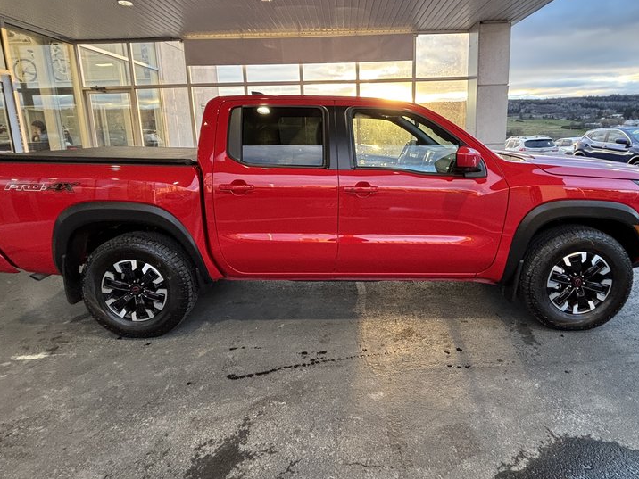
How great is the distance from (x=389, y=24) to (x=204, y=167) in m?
7.47

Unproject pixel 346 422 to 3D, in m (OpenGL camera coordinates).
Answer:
(0.17, -1.05, -2.41)

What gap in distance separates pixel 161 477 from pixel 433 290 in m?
2.84

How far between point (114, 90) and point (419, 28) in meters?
7.86

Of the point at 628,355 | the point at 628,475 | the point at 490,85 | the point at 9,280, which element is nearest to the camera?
the point at 628,475

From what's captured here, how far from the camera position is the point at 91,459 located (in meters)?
2.29

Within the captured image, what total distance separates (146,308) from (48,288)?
6.46ft

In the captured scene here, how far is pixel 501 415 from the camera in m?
2.38

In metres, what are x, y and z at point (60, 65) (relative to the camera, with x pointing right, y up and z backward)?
(-6.03, 4.12, -9.36)

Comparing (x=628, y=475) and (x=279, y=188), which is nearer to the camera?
(x=628, y=475)

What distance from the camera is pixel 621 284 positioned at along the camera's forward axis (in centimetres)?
301

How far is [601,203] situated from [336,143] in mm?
2138

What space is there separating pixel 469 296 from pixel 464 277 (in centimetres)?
77

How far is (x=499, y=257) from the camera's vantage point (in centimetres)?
311

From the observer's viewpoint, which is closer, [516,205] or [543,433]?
[543,433]

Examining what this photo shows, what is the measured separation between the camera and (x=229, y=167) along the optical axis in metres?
3.12

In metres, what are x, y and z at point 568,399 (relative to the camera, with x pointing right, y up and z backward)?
(1.56, -0.99, -2.47)

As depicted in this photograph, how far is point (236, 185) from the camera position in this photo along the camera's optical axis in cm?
309

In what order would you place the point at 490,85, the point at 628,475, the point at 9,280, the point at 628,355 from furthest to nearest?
the point at 490,85 > the point at 9,280 > the point at 628,355 > the point at 628,475

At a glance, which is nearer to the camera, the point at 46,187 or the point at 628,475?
the point at 628,475

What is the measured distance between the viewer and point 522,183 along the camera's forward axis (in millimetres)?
2947

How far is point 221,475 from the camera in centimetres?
212

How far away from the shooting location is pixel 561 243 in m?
2.98
